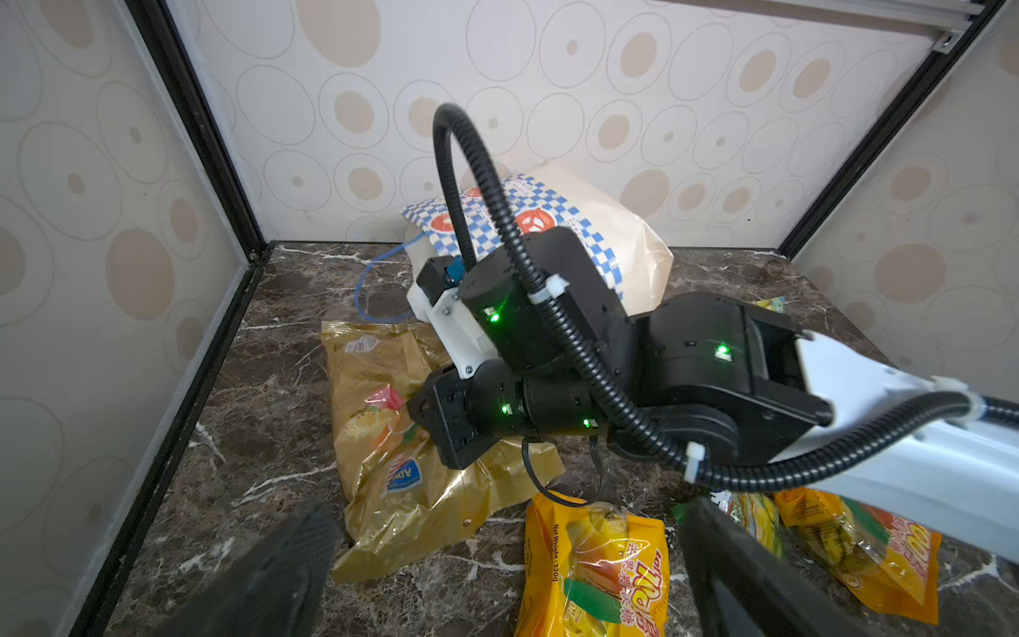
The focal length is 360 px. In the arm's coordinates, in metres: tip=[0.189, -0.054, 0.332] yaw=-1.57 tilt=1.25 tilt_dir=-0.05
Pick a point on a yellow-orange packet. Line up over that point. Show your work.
Yellow-orange packet: pixel (596, 553)
Going straight down, the gripper lands: below the image
Error right in the image ≈ 0.122 m
Error up in the image ≈ 0.054 m
Image right, in the arm's axes = (cos(yaw), sin(yaw)) = (cos(-1.57), sin(-1.57)) = (0.001, -1.000)
Image up, in the arm's axes = (-sin(yaw), cos(yaw)) = (1.000, 0.001)
Move = error right * image right + error up * image up = 0.122 * (0.001, -1.000) + 0.054 * (1.000, 0.001) = (0.054, -0.122) m
Goal = tip + move = (0.189, -0.054) + (0.054, -0.122) = (0.243, -0.176) m
Length of the move = sqrt(0.054^2 + (-0.122)^2) = 0.133 m
Lined up before moving (within 0.02 m)? 0.133 >= 0.02, so no
